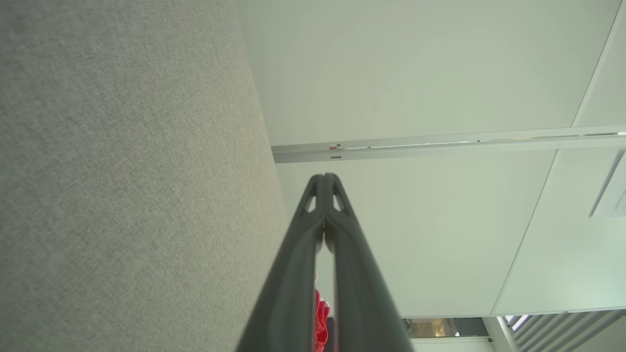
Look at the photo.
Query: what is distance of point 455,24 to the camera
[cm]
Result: 59.2
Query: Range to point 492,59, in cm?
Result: 62.0
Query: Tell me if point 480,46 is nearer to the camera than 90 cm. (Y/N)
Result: Y
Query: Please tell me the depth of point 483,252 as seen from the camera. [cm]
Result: 97.1
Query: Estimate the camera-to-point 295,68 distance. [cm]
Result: 69.3
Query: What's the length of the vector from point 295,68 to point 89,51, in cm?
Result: 60.2
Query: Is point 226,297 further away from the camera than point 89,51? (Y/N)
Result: Y
